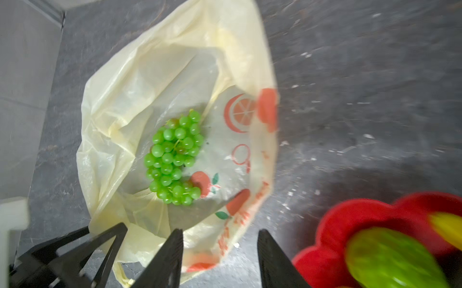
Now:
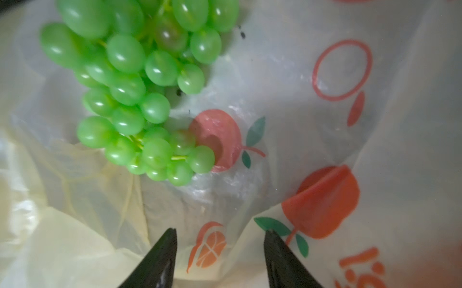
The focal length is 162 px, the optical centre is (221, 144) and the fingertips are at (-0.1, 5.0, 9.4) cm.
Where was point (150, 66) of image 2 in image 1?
[175, 160]
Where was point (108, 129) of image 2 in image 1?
[159, 184]
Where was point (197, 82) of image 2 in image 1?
[191, 162]
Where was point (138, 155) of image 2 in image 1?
[168, 194]
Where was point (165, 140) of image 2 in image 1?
[180, 186]
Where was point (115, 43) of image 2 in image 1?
[164, 156]
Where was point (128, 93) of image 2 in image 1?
[167, 170]
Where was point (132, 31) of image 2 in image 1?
[169, 151]
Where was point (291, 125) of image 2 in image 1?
[227, 175]
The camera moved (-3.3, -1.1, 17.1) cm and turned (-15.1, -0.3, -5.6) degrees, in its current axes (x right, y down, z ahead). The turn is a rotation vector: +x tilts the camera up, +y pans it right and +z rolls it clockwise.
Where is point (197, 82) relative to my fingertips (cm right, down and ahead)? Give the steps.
Same point in image 1: (191, 162)
Lens distortion: small, but non-square pixels can throw off triangulation
Estimated depth ≈ 10.3 cm
Right of the camera ≈ -1.5 cm
Down from the camera ≈ -3.7 cm
Offset = (right, down, depth) - fingertips = (-1.5, -3.7, 10.3) - (-0.1, 5.0, 9.4) = (-1.4, -8.7, 0.9) cm
Between the fingers? no
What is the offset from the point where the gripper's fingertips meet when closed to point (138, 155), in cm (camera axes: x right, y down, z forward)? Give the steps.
Same point in image 1: (168, 194)
Lens distortion: small
With the camera's turn undone = (168, 194) rotated by (15.1, 0.3, 5.6) degrees = (169, 145)
Disparity in x = 169 - 138 = 31 px
Pixels from centre = 169 - 221 = -52 px
Depth = (focal length × move right - pixels from centre × move ahead) / disparity = (162 × (-3.3) - (-52) × 17.1) / 31 = (-534.6 - (-889.2)) / 31 = 354.6 / 31 = 11.4 cm
Right of the camera = (x - centre x) × depth / focal length = (138 - 221) × 11.4 / 162 = -5.8 cm
Down from the camera = (y - centre y) × depth / focal length = (155 - 144) × 11.4 / 162 = 0.8 cm
Offset = (right, down, depth) - fingertips = (-5.8, 0.8, 11.4) - (-0.1, 5.0, 9.4) = (-5.7, -4.2, 2.0) cm
Between the fingers? no
